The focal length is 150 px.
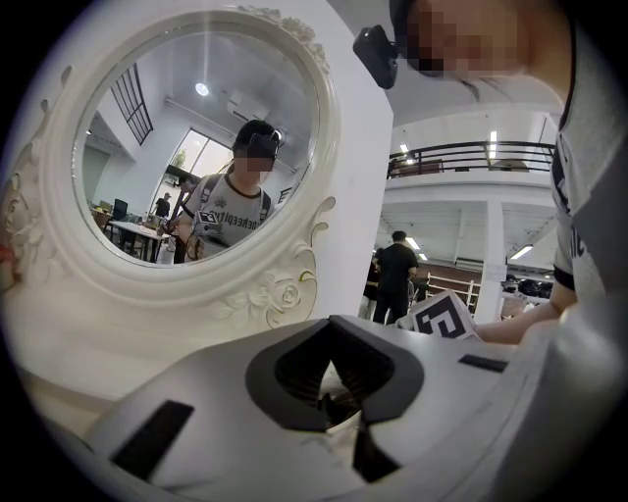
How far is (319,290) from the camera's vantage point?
1.271 ft

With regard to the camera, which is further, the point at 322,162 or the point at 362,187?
the point at 362,187

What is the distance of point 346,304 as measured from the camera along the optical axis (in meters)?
0.498

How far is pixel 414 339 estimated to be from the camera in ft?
0.215

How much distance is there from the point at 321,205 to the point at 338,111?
25.1 centimetres

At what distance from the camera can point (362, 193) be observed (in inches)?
18.84

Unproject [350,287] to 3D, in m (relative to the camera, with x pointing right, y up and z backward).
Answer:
(0.105, -0.141, -0.502)

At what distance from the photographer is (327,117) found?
0.272 meters

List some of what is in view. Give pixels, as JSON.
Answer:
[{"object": "oval mirror", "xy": [195, 147]}]

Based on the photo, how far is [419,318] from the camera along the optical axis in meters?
0.148

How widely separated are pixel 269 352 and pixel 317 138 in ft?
1.212

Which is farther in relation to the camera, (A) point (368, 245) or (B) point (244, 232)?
(A) point (368, 245)

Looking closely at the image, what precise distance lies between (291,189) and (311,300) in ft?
0.759

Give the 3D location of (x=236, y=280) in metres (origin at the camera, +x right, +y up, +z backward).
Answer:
(-0.126, -0.050, -0.201)

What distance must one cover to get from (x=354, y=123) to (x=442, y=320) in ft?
1.881

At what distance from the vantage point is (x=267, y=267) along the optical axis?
0.240m

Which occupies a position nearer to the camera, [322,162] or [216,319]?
[216,319]

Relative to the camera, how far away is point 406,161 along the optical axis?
256.3 centimetres
